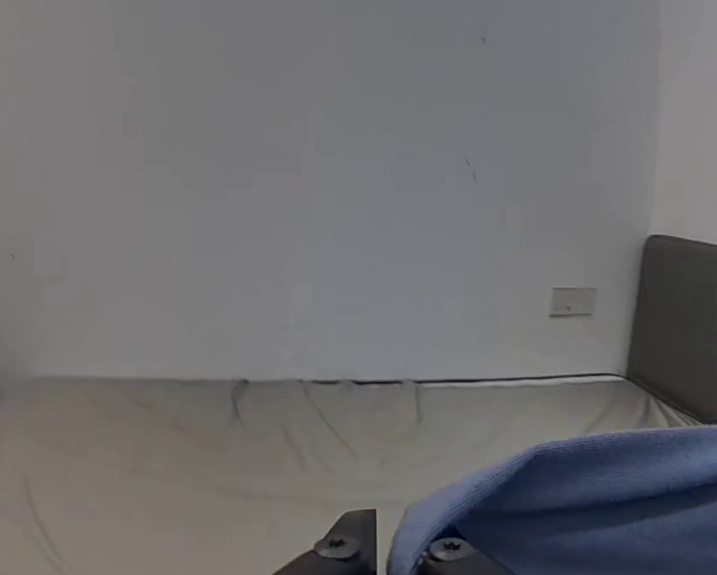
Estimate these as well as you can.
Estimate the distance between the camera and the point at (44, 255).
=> 4.1 ft.
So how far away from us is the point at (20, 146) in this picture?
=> 3.8 ft.
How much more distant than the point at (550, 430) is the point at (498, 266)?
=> 0.9 ft.
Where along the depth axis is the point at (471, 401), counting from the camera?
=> 4.3 ft.
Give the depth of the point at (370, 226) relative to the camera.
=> 4.4 ft.
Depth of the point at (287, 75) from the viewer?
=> 4.0 ft.
